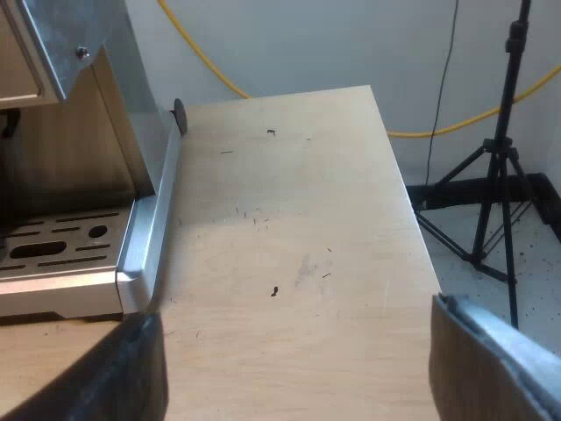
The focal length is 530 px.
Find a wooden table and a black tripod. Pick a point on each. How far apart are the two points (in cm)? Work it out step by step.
Wooden table: at (289, 218), depth ≈ 62.1 cm
Black tripod: at (495, 176), depth ≈ 128.4 cm
Gap in the image plane ≈ 50.3 cm
Depth gap = 128.4 - 62.1 = 66.3 cm
Straight-line distance = √(gap in the image plane² + depth gap²) = √(50.3² + 66.3²) = 83.2 cm
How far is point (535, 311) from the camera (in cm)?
136.6
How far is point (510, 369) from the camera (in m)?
0.083
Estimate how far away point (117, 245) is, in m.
0.529
